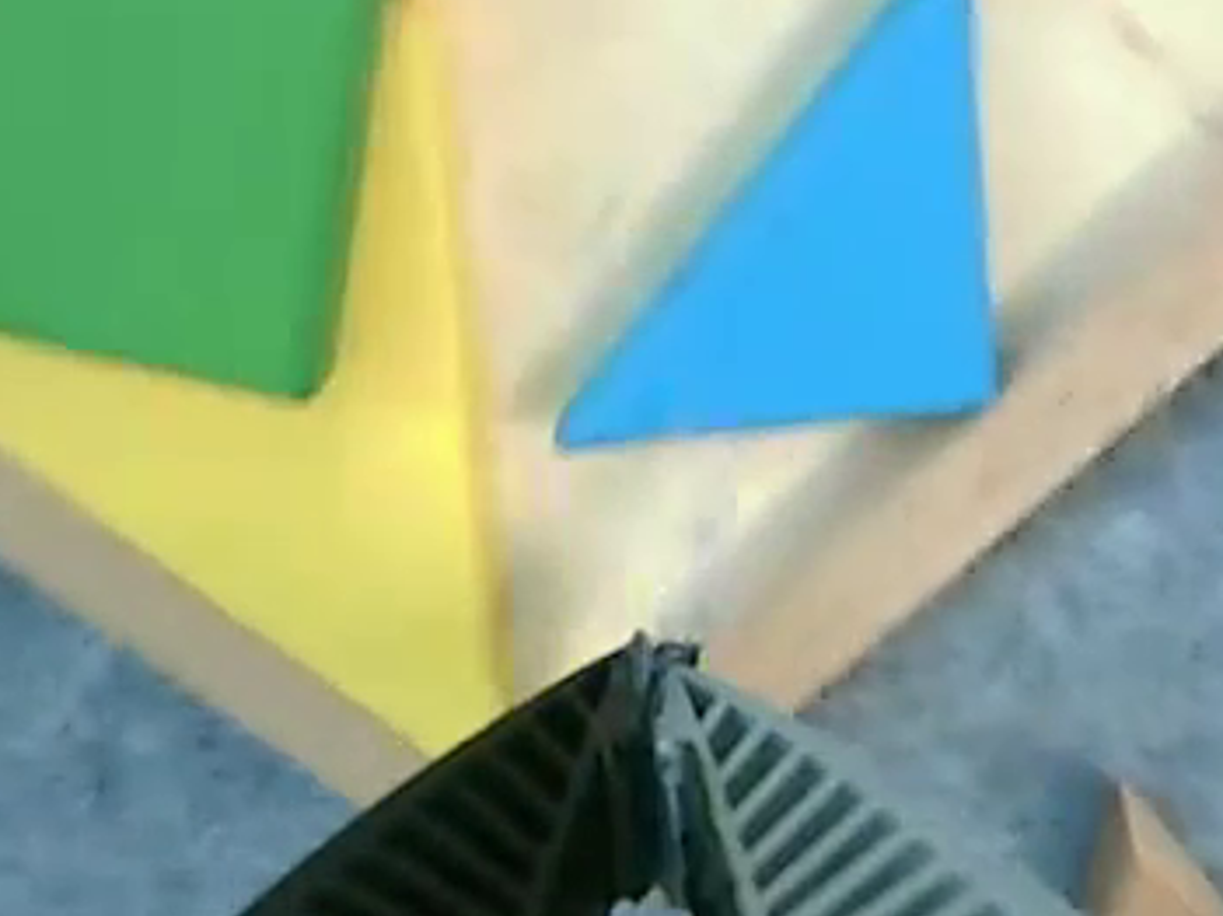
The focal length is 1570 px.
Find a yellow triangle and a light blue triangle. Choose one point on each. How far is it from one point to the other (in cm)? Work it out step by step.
Yellow triangle: pixel (319, 519), depth ≈ 12.2 cm
Light blue triangle: pixel (826, 256), depth ≈ 11.4 cm
Difference across the image ≈ 4.3 cm
Depth difference = 12.2 − 11.4 = 0.8 cm
Straight-line distance = √(difference across the image² + depth difference²) = √(4.3² + 0.8²) = 4.4 cm
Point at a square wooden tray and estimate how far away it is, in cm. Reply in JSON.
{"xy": [1193, 256], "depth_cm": 11.4}
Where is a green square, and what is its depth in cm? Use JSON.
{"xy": [92, 61], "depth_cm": 9.9}
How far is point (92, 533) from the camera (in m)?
0.124
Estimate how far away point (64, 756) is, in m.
0.144
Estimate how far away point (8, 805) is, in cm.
14.7
